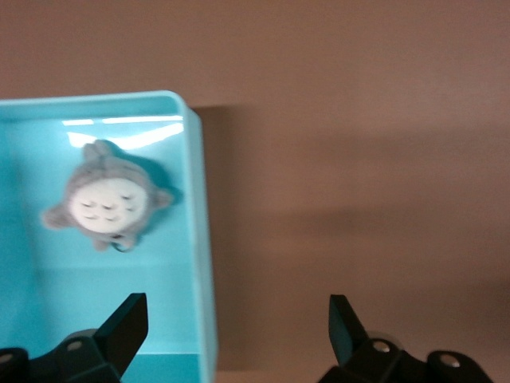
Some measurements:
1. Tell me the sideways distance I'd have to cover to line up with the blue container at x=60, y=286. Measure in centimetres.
23.6 cm left or so.
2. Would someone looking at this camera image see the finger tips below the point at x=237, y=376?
No.
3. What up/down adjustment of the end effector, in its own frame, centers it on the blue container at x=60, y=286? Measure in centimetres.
Shift 7.2 cm down.
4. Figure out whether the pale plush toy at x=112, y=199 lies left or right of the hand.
From what I can see, left.
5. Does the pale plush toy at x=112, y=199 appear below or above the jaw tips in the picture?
In the picture, the pale plush toy at x=112, y=199 is above the jaw tips.
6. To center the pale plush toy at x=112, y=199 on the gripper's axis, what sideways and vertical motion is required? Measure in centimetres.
You'd move 12.6 cm left and 4.7 cm up.
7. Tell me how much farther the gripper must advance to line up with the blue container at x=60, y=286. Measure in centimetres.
Close to 21.3 cm.
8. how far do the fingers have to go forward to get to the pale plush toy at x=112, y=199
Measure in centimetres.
About 12.9 cm, forward only.
